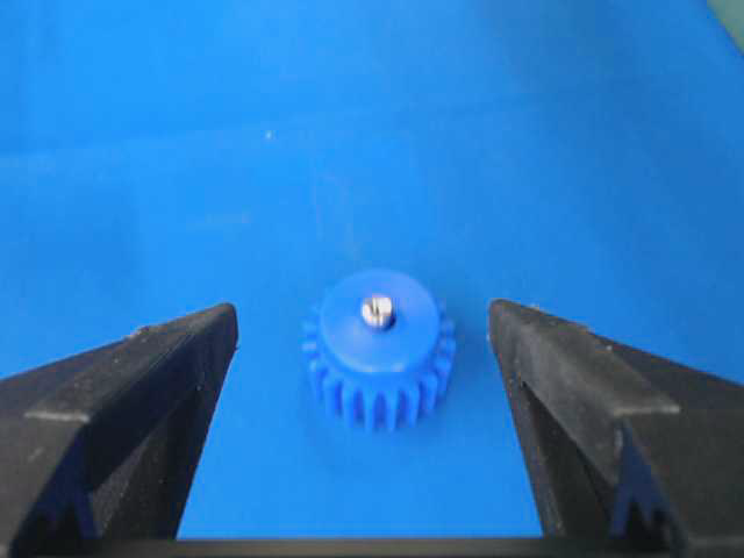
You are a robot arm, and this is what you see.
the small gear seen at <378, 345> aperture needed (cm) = 6.4
